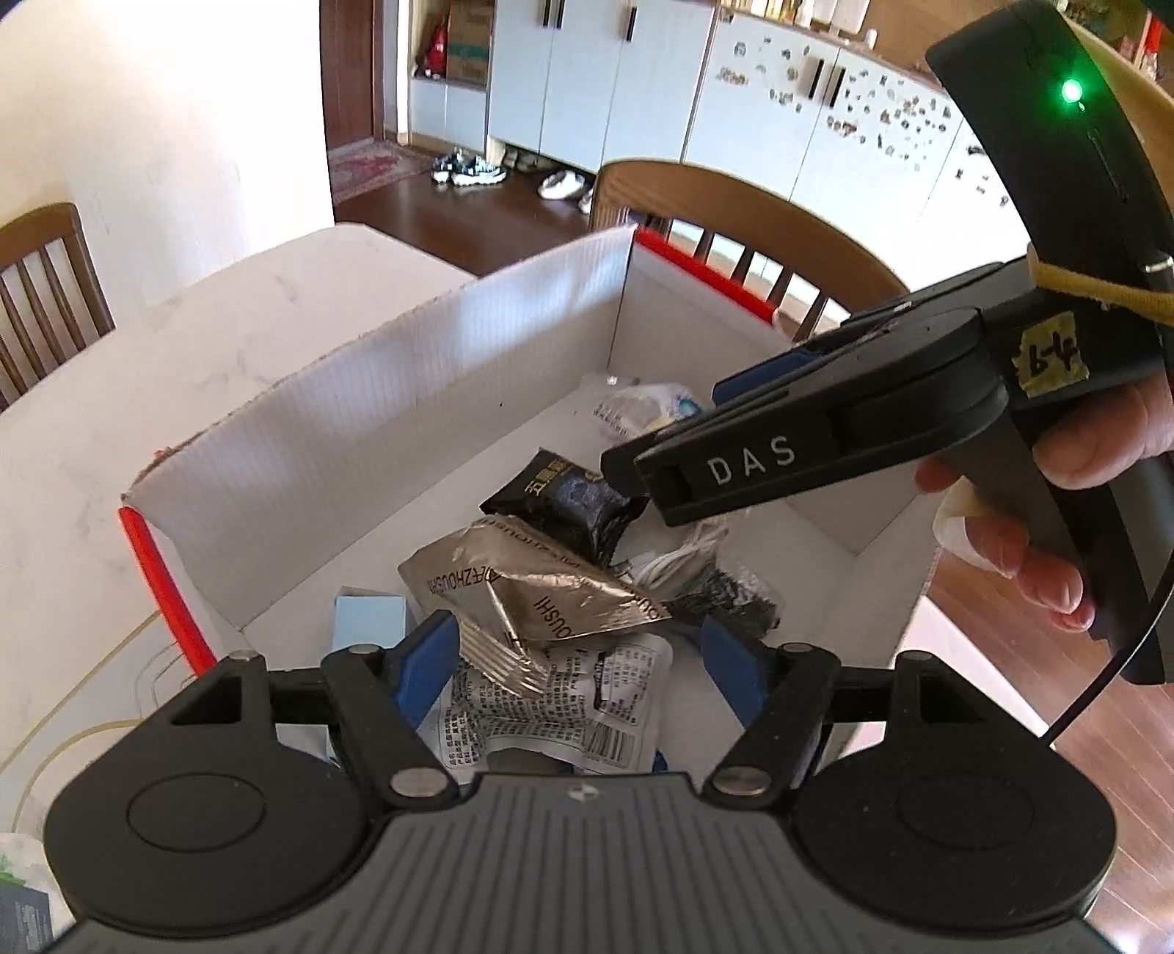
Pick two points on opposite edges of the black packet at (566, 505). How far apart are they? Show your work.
Physical size ≈ 5.8 cm
Edge pixels: (513, 479), (622, 534)
Size in pixels = sqrt((622 - 513)^2 + (534 - 479)^2) = 122 px
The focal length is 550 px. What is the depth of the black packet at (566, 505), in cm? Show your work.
Depth = focal length * physical size / size in pixels = 550 * 5.8 / 122 = 26.1 cm
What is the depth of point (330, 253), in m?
0.416
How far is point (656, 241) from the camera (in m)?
0.272
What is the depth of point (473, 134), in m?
2.172
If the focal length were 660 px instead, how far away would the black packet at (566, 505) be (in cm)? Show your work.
Depth = focal length * physical size / size in pixels = 660 * 5.8 / 122 = 31.4 cm
